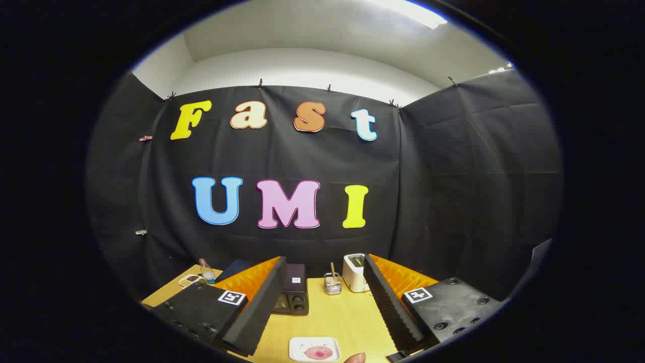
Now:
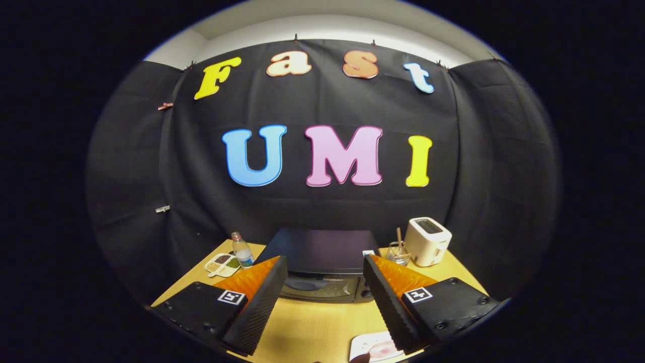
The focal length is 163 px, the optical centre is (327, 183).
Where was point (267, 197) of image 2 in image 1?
[227, 234]
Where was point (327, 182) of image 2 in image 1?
[274, 225]
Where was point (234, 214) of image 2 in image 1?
[200, 244]
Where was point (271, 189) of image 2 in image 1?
[230, 228]
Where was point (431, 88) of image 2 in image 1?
[374, 136]
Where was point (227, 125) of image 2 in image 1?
[196, 170]
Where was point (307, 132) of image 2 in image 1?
[258, 185]
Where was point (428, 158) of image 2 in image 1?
[364, 203]
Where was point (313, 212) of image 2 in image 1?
[263, 248]
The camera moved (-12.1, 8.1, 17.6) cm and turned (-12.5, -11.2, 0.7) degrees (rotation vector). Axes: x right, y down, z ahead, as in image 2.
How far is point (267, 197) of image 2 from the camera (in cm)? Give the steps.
In image 1: (227, 234)
Lens distortion: too large to triangulate
Depth by eye ~ 72.7 cm
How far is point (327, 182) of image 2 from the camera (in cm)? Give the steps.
In image 1: (274, 225)
Lens distortion: too large to triangulate
Depth by eye ~ 72.5 cm
